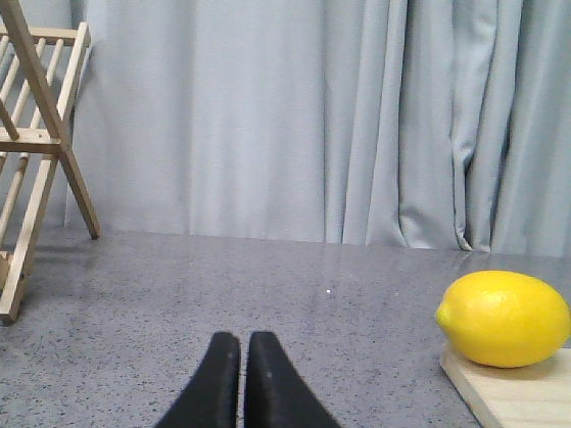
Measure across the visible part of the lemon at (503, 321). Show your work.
Real span: about 6.3 cm
Opposite edges: (503, 271), (503, 367)
Span in pixels = 367 - 271 = 96 px
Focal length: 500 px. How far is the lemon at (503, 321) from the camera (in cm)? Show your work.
Distance = focal length * real span / span in pixels = 500 * 6.3 / 96 = 32.8 cm
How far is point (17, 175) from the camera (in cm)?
50.5
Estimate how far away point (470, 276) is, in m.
0.35
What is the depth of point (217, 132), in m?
0.71
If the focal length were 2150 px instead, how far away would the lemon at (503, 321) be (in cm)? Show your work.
Distance = focal length * real span / span in pixels = 2150 * 6.3 / 96 = 141.1 cm
